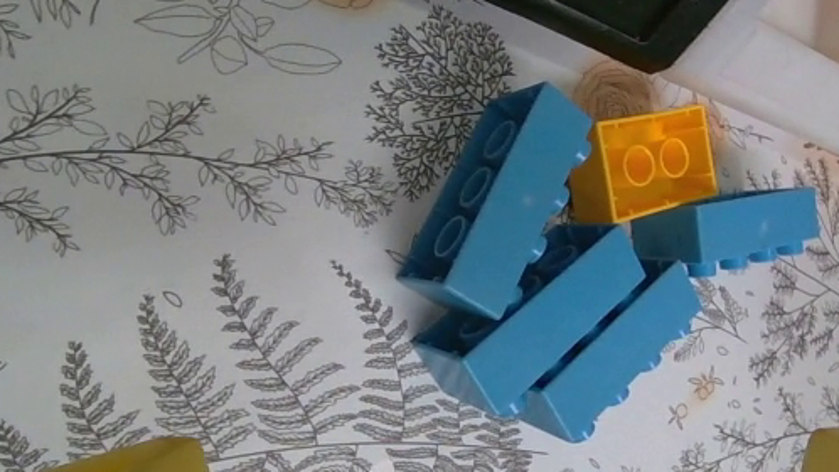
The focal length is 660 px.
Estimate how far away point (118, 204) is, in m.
0.15
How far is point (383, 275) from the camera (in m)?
0.19
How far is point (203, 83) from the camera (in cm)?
16.4
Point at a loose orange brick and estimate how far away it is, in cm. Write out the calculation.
Pixel: (654, 160)
Edges: (631, 116), (647, 215)
Size in the image = √((647 − 631)² + (215 − 116)²) = 100 px
Actual size ≈ 3.2 cm
Distance from the camera = focal length × actual size / size in the image = 660 × 3.2 / 100 = 21.1 cm
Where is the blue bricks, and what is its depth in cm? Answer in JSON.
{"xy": [546, 299], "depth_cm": 17.8}
